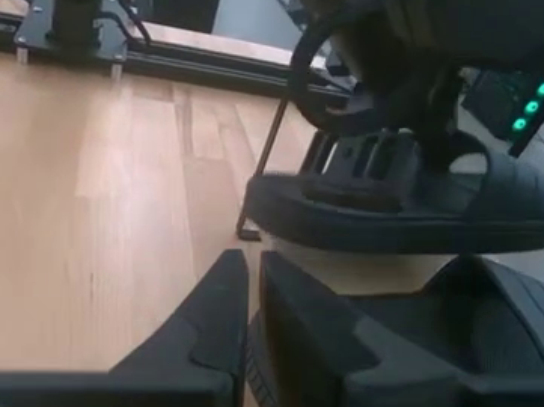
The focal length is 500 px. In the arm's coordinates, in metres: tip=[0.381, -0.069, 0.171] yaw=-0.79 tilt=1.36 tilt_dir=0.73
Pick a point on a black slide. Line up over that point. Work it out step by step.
Black slide: at (397, 196)
Spot straight below the gripper: below the image
Error right in the image ~ 0.088 m
Error up in the image ~ 0.114 m
Image right, in the arm's axes = (cos(yaw), sin(yaw)) = (cos(-0.79), sin(-0.79)) = (0.704, -0.710)
Image up, in the arm's axes = (-sin(yaw), cos(yaw)) = (0.710, 0.704)
Move = error right * image right + error up * image up = 0.088 * (0.704, -0.710) + 0.114 * (0.710, 0.704) = (0.143, 0.018) m
Goal = tip + move = (0.381, -0.069) + (0.143, 0.018) = (0.524, -0.051) m
Distance to move = sqrt(0.143**2 + 0.018**2) = 0.144 m
Lined up before moving (within 0.02 m)? 0.144 >= 0.02, so no
